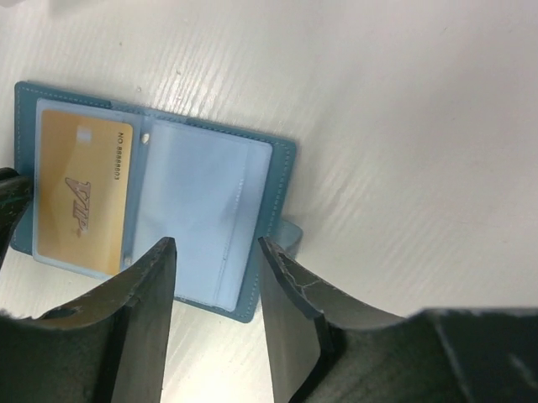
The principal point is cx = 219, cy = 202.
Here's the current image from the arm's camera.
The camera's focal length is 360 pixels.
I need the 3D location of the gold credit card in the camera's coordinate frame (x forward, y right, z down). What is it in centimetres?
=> (19.2, -7.1, -3.2)
